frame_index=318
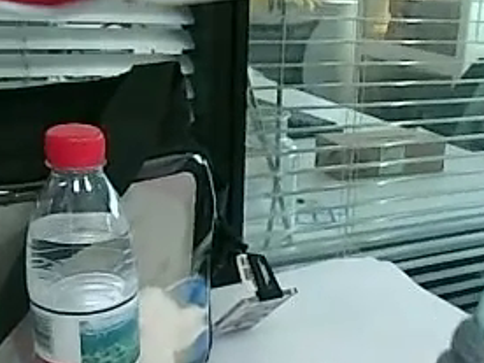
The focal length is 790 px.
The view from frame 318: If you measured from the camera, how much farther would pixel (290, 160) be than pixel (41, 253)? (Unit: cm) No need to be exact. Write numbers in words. thirty-eight centimetres
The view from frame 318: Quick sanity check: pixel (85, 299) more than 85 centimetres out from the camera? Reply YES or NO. NO
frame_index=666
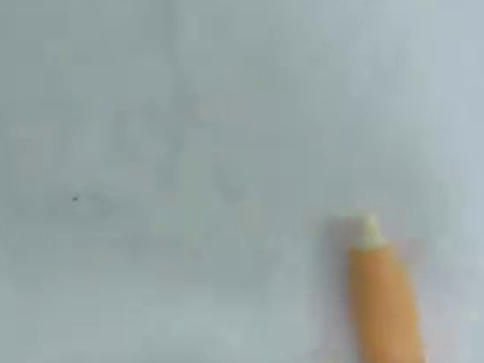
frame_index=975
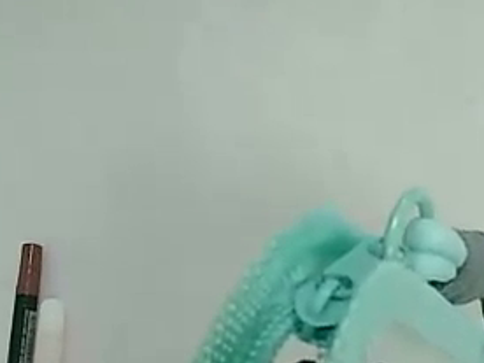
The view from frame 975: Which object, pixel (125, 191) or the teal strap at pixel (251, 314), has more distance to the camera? pixel (125, 191)
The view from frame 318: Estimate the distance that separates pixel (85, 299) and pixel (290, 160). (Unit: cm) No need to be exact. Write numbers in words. forty-one centimetres
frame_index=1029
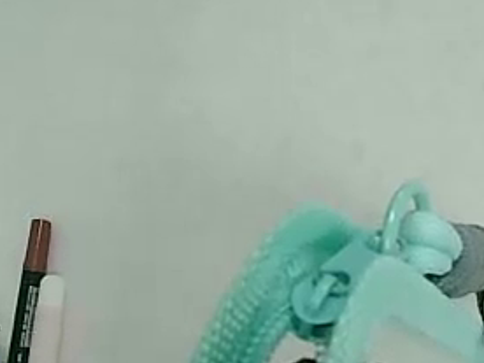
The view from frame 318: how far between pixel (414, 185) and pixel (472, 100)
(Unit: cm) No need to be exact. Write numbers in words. thirteen centimetres
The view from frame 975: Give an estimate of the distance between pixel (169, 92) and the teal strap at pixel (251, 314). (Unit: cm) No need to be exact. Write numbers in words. twenty-three centimetres
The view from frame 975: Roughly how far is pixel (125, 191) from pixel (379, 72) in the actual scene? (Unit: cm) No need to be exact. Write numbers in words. twelve centimetres
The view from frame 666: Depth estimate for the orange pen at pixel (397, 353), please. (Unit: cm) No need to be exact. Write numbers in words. fifteen centimetres
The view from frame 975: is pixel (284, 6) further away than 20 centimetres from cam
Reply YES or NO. YES
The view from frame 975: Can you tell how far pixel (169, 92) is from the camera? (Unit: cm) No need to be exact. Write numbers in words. thirty-six centimetres
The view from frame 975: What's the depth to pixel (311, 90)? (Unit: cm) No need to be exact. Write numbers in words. thirty-four centimetres
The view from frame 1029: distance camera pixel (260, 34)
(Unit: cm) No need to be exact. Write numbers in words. thirty-five centimetres
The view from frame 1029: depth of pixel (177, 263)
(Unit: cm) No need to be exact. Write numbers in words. thirty-four centimetres
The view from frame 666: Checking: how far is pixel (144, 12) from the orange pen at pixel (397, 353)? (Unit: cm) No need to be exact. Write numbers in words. eight centimetres
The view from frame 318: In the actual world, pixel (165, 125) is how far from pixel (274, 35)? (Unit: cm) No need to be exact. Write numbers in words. twenty-seven centimetres
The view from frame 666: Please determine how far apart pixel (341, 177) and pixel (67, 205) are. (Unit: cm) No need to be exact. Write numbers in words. five centimetres
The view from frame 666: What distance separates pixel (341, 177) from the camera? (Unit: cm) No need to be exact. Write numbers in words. fifteen centimetres
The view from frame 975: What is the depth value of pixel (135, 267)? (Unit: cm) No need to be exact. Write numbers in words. thirty-five centimetres
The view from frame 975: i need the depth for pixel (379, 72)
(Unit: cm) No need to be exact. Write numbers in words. thirty-three centimetres
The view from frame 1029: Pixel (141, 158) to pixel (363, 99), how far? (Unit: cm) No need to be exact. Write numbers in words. ten centimetres
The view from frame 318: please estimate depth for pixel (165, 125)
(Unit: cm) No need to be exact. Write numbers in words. fifty-seven centimetres
